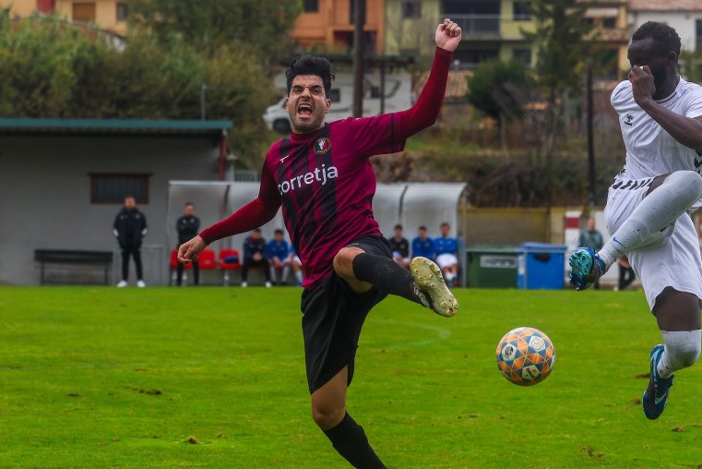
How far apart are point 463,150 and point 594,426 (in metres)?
47.3

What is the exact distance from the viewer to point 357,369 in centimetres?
1589

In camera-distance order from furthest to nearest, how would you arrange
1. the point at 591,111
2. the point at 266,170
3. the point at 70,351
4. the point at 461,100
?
the point at 461,100, the point at 591,111, the point at 70,351, the point at 266,170

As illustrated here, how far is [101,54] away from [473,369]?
40.4 m

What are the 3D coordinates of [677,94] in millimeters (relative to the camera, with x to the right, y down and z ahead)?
(1949, -834, 8144)

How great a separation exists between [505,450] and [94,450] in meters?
3.19

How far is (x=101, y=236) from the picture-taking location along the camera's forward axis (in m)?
38.0

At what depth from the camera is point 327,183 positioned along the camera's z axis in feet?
24.6

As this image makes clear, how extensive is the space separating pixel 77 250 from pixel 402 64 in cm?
2536

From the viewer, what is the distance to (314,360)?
7.50 meters

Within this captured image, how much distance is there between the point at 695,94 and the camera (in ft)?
26.6

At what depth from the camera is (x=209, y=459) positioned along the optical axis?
33.8 ft

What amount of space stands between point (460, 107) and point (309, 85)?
71.0m

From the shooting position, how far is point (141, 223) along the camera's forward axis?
104 feet

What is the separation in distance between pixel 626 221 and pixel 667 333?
72 cm

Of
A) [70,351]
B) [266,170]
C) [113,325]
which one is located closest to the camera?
[266,170]

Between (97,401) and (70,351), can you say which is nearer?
(97,401)

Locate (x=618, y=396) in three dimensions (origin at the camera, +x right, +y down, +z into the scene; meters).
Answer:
(2.69, 1.63, 13.73)

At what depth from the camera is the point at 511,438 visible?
1134cm

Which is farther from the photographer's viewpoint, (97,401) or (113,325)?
(113,325)

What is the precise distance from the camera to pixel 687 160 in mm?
8225

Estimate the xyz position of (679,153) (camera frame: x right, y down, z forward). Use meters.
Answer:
(1.98, -0.49, 8.23)

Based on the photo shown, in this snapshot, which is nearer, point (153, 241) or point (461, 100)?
point (153, 241)
